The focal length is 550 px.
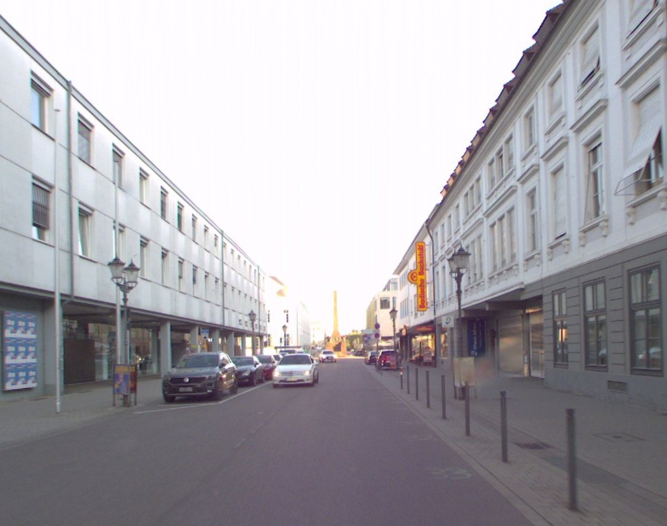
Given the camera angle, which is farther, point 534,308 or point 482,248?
point 482,248

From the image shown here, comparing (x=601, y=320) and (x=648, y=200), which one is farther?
(x=601, y=320)

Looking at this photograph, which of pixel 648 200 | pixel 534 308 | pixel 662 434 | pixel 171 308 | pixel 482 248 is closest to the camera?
pixel 662 434

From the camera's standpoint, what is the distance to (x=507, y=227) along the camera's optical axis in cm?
2382

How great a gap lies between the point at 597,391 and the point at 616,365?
1.36 metres

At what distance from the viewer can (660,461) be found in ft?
21.9

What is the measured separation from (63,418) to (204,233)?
28.6m

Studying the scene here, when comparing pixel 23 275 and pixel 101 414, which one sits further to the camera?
pixel 23 275

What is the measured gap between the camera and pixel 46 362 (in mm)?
19902

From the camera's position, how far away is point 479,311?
3196cm

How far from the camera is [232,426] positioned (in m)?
10.7

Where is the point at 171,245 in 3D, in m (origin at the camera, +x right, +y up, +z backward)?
(-9.52, 0.88, -33.05)

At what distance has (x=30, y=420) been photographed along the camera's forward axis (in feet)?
42.0

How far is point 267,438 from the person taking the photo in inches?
356

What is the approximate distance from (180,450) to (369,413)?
17.8ft

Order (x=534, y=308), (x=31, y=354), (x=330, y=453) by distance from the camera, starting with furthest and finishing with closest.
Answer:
1. (x=534, y=308)
2. (x=31, y=354)
3. (x=330, y=453)

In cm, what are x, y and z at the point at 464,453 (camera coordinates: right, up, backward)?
(191, -273, -760)

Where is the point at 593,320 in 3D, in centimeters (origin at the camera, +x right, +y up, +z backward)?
(761, -168, -1573)

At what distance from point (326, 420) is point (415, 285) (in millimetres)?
44505

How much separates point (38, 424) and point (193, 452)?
645 cm

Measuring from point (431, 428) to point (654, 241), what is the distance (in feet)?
22.3

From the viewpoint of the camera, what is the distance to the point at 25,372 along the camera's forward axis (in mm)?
18495

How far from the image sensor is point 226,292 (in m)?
48.4
